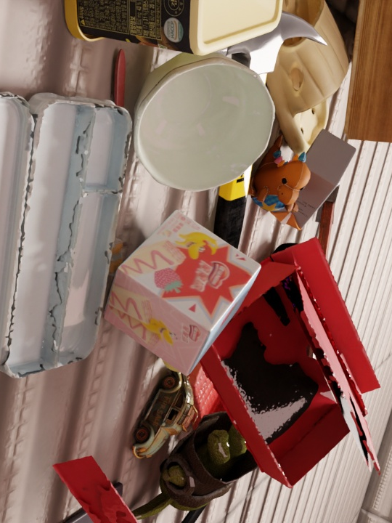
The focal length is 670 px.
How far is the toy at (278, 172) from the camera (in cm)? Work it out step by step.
Edge pixels: (303, 152), (269, 211)
Actual size: about 7.8 cm
Size in pixels = sqrt((303 - 269)^2 + (211 - 152)^2) = 68 px
Distance from the camera = focal length * actual size / size in pixels = 670 * 7.8 / 68 = 76.9 cm
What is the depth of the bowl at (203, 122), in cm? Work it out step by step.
Edge pixels: (134, 119), (274, 119)
Actual size: about 11.6 cm
Size in pixels = 274 - 134 = 140 px
Distance from the camera = focal length * actual size / size in pixels = 670 * 11.6 / 140 = 55.5 cm
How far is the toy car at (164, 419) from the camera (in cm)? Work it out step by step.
Edge pixels: (187, 376), (142, 459)
Actual size: about 10.4 cm
Size in pixels = sqrt((187 - 142)^2 + (459 - 376)^2) = 94 px
Distance from the camera = focal length * actual size / size in pixels = 670 * 10.4 / 94 = 74.1 cm
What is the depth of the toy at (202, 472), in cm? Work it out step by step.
Edge pixels: (135, 518), (240, 433)
Actual size: about 15.7 cm
Size in pixels = sqrt((240 - 135)^2 + (518 - 433)^2) = 135 px
Distance from the camera = focal length * actual size / size in pixels = 670 * 15.7 / 135 = 77.9 cm
